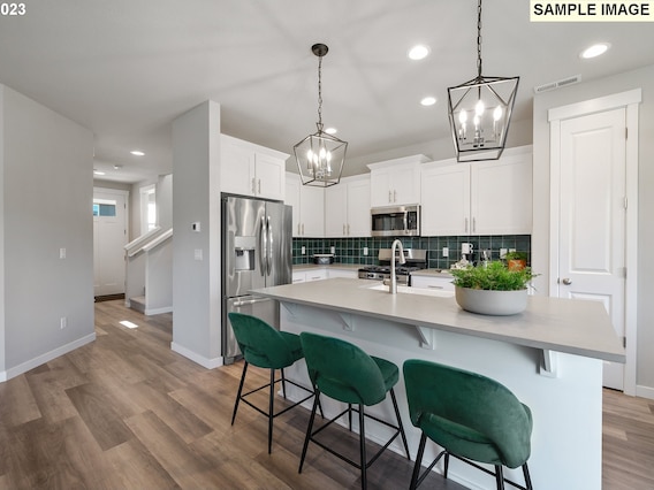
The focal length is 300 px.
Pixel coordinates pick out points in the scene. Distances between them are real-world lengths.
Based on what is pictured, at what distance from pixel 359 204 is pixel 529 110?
2469mm

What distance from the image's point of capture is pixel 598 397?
122 centimetres

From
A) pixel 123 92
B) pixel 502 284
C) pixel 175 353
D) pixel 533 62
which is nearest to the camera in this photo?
pixel 502 284

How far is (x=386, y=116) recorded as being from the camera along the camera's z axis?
3.50m

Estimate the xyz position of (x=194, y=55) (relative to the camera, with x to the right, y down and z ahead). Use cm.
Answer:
(-104, -149, 240)

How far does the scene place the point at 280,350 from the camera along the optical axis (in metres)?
1.86

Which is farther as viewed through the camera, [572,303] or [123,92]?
[123,92]

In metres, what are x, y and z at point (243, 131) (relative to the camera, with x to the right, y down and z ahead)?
(-1.10, -1.52, 4.06)

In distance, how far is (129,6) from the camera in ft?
6.28

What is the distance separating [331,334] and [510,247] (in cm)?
275

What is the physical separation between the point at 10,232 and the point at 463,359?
4.15 m

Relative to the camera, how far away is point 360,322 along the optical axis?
198cm

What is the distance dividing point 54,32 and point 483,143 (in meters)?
2.94

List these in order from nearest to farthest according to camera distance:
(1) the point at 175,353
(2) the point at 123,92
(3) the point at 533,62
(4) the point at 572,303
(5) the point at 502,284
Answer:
(5) the point at 502,284
(4) the point at 572,303
(3) the point at 533,62
(2) the point at 123,92
(1) the point at 175,353

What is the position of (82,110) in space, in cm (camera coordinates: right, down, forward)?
(-273, -150, 350)

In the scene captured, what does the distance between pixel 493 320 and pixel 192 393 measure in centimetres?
255

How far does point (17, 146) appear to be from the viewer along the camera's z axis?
3.13 metres

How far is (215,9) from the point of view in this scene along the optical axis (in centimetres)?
193

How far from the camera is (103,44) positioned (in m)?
2.28

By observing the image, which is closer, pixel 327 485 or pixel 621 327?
pixel 327 485

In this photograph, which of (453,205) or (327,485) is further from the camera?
(453,205)

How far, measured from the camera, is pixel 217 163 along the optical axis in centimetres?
325

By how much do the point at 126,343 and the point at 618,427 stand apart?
5.13 m
